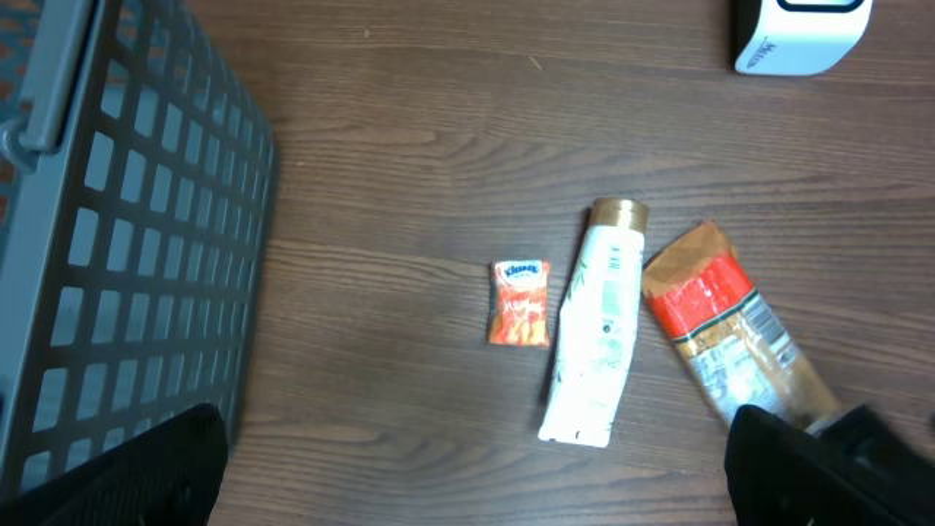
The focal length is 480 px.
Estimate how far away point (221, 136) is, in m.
0.33
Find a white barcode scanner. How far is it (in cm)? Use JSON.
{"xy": [796, 35], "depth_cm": 40.0}
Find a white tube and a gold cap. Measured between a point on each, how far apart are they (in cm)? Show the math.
White tube: at (599, 314), depth ≈ 39.7 cm
Gold cap: at (615, 212), depth ≈ 40.8 cm
Offset across the image ≈ 8.8 cm
Depth offset = 40.8 − 39.7 = 1.1 cm
Distance = √(offset across the image² + depth offset²) = √(8.8² + 1.1²) = 8.9 cm
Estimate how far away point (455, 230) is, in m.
0.45
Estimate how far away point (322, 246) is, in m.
0.45
